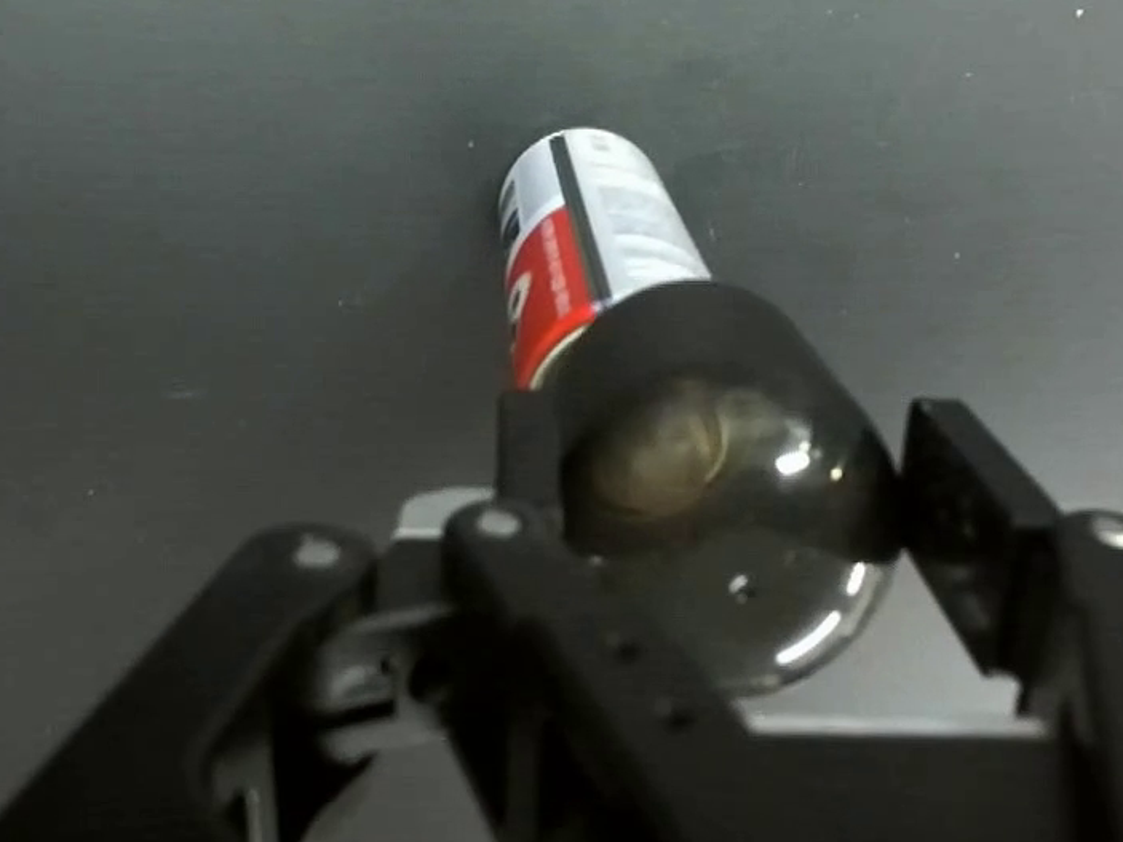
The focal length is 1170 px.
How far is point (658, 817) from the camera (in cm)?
7.6
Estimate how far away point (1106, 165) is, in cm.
38.2
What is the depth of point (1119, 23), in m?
0.36
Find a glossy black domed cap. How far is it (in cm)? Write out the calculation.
Position in the image: (727, 470)
Opposite edges: (585, 334), (863, 623)
Apparent size = sqrt((863 - 585)^2 + (623 - 334)^2) = 401 px
Physical size ≈ 5.9 cm
Depth = focal length * physical size / apparent size = 1170 * 5.9 / 401 = 17.2 cm
